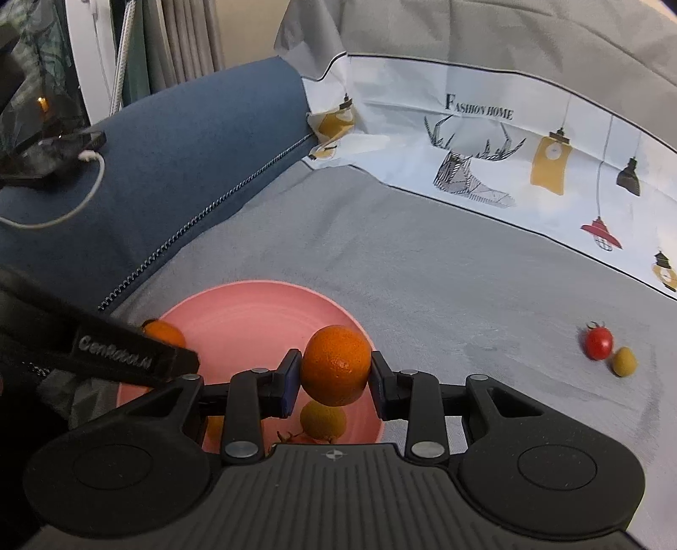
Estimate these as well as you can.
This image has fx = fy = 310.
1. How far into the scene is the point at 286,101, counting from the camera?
0.414 m
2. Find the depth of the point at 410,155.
0.470 m
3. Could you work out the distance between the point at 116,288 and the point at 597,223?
0.629 m
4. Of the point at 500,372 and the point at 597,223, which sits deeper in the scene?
the point at 597,223
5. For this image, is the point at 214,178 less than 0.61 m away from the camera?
yes
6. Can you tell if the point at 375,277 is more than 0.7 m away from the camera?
no
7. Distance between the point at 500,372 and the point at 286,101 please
0.443 m
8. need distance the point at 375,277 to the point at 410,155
0.272 m
